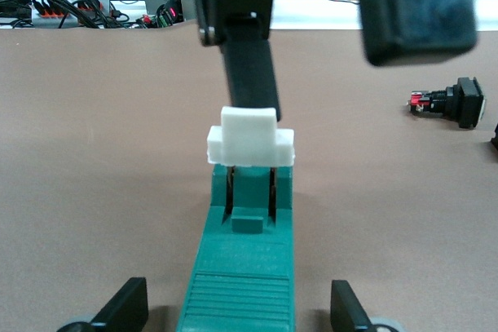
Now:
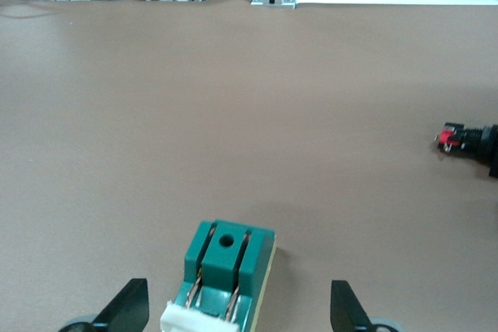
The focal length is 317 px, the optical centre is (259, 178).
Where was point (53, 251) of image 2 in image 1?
[27, 223]
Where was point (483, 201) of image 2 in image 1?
[463, 144]
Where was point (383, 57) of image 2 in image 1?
[340, 59]
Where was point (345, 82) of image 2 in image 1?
[312, 75]
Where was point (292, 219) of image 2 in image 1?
[297, 170]
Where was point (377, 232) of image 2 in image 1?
[382, 172]
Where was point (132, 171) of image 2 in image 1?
[114, 148]
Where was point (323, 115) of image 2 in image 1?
[300, 97]
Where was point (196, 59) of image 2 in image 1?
[164, 65]
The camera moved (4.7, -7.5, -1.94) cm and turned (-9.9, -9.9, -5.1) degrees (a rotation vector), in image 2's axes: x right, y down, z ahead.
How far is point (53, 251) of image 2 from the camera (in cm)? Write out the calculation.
Same point in image 1: (27, 223)
Lens distortion: small
With the camera's turn undone = (27, 223) rotated by (9.9, 9.9, 5.1) degrees = (103, 150)
Shift in y = 150 − 251 = -101 px
Pixels from centre = 150 − 178 = -28 px
Depth = (focal length × move down − pixels from centre × move ahead) ÷ shift = (317 × (-7.5) − (-28) × (-1.94)) ÷ (-101) = (-2377.5 − 54.32) ÷ (-101) = -2431.82 ÷ (-101) = 24.1 cm
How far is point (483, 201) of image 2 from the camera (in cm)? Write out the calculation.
Same point in image 1: (463, 144)
Lens distortion: small
With the camera's turn undone = (463, 144) rotated by (9.9, 9.9, 5.1) degrees = (565, 102)
Shift in y = 102 − 201 = -99 px
Pixels from centre = 102 − 178 = -76 px
Depth = (focal length × move down − pixels from centre × move ahead) ÷ shift = (317 × (-7.5) − (-76) × (-1.94)) ÷ (-99) = (-2377.5 − 147.44) ÷ (-99) = -2524.94 ÷ (-99) = 25.5 cm
